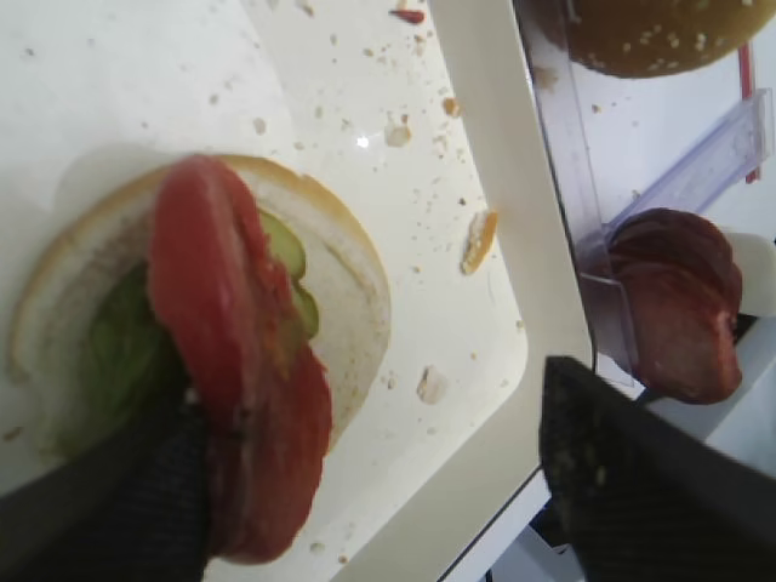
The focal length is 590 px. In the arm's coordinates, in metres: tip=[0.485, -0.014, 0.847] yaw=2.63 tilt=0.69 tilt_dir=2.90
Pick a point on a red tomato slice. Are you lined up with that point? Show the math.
Red tomato slice: at (220, 290)
Where the gripper would land if lowered straight down: (264, 333)
Gap right in the image ≈ -0.033 m
Gap up in the image ≈ 0.028 m
Image right, in the arm's axes = (cos(yaw), sin(yaw)) = (cos(2.63), sin(2.63)) = (-0.872, 0.490)
Image up, in the arm's axes = (-sin(yaw), cos(yaw)) = (-0.490, -0.872)
Move = gap right × image right + gap up × image up = -0.033 × (-0.872, 0.490) + 0.028 × (-0.490, -0.872) = (0.015, -0.041) m
New position = tip + move = (0.485, -0.014) + (0.015, -0.041) = (0.500, -0.055) m
Distance to move = √(0.015² + (-0.041)²) = 0.044 m
Lined up (within 0.02 m)? 0.044 ≥ 0.02, so no
